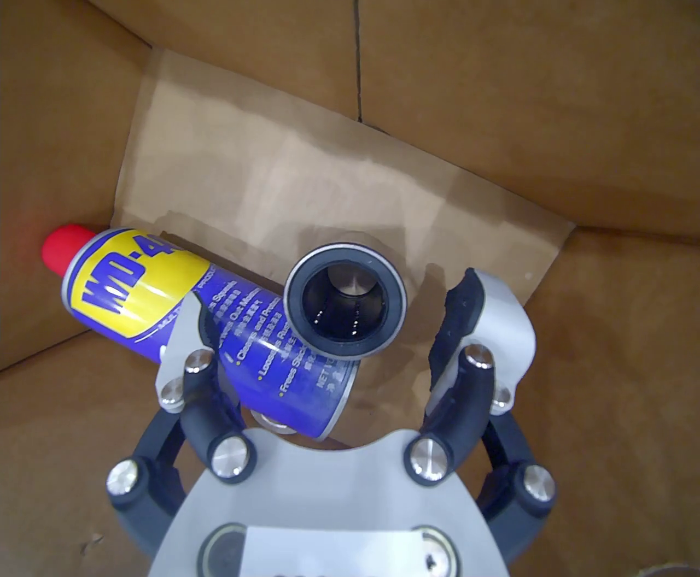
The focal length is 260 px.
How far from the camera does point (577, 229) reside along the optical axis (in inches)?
5.98

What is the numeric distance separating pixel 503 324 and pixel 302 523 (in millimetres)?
74

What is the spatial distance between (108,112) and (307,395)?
0.669 feet

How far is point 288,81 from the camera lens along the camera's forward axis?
136 millimetres

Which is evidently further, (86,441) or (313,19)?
(86,441)

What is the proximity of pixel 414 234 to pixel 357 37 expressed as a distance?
105 millimetres

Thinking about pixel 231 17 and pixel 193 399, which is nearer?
pixel 193 399

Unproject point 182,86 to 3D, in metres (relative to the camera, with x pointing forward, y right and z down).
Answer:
(0.155, -0.100, -0.118)

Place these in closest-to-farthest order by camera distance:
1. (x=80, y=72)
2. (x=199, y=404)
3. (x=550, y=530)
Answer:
(x=199, y=404) < (x=550, y=530) < (x=80, y=72)

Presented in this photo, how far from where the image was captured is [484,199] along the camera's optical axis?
155mm

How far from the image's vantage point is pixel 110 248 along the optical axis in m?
0.134

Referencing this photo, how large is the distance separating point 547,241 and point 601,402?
97 millimetres

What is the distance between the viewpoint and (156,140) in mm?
165

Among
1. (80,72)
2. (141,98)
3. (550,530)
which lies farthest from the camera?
(141,98)

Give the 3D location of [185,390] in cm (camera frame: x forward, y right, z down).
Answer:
(7.5, -4.7, 3.4)

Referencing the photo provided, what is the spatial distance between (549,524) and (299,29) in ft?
0.710

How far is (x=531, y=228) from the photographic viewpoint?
0.513 ft

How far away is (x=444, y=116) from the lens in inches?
4.14

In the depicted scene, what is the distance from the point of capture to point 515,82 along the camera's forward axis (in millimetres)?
70

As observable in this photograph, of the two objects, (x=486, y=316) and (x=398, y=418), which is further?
(x=398, y=418)

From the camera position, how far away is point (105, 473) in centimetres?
12.5

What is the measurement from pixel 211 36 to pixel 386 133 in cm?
9.9

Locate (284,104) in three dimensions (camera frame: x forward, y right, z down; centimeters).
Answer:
(15.3, -3.5, -10.2)
